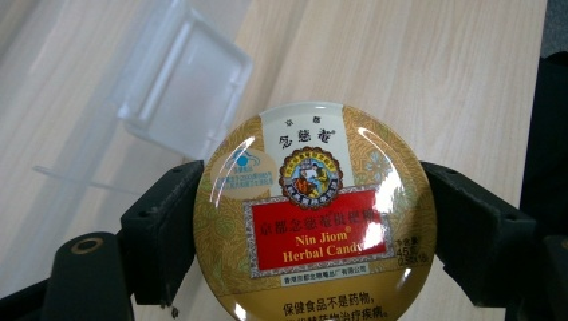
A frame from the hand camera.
> Which is further into the scene, the spot at (x=162, y=234) or the spot at (x=344, y=51)?
The spot at (x=344, y=51)
> How far off is the spot at (x=228, y=274) from whoever took this picture?
About 77mm
> is the spot at (x=95, y=174) nearer to camera compared to the spot at (x=275, y=121)
Return a boolean.
False
> What is the distance between the camera and the spot at (x=464, y=119)?
About 217mm
> Is distance camera to the spot at (x=327, y=281) smaller than 40mm? Return a boolean.
False
> how far is it the spot at (x=464, y=119) to the spot at (x=327, y=281)
About 197mm
